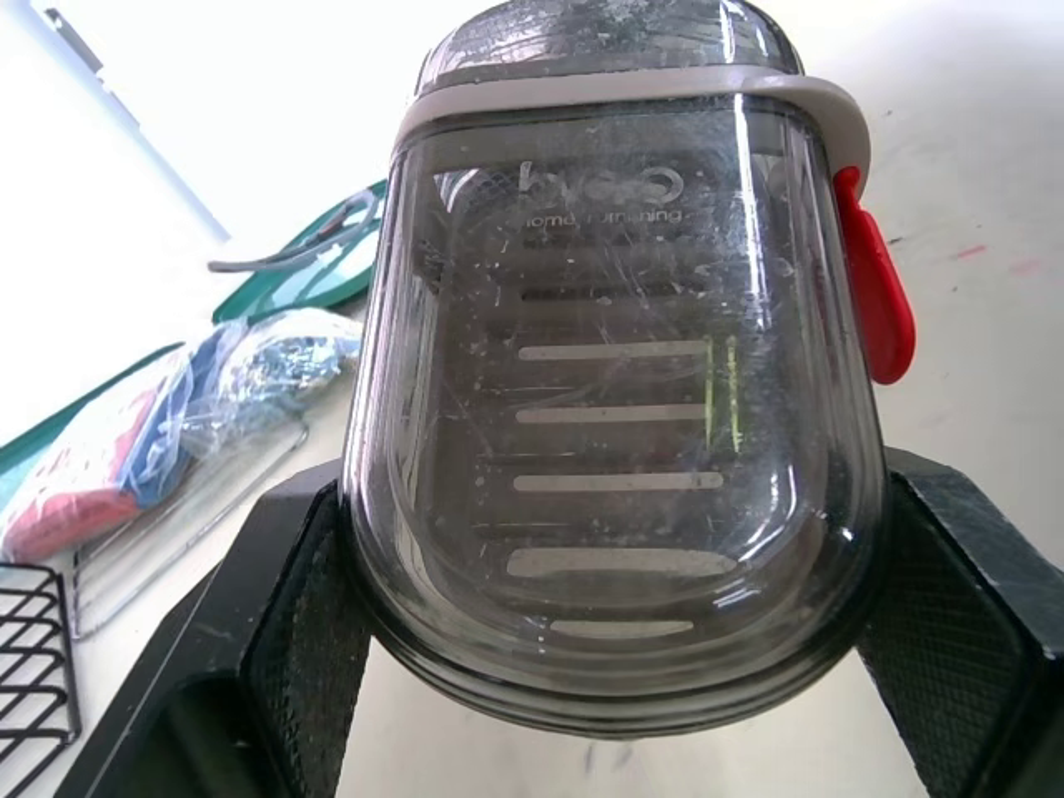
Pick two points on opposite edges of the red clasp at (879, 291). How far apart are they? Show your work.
Actual size ≈ 3.2 cm
Endpoints: (852, 166), (899, 379)
Size in the image = sqrt((899 - 852)^2 + (379 - 166)^2) = 218 px
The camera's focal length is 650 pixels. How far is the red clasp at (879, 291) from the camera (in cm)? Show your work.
Depth = focal length * actual size / size in the image = 650 * 3.2 / 218 = 9.5 cm
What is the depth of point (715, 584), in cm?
6.7
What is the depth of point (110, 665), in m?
0.298
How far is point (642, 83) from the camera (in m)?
0.091
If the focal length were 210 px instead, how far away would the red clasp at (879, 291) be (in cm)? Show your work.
Depth = focal length * actual size / size in the image = 210 * 3.2 / 218 = 3.1 cm
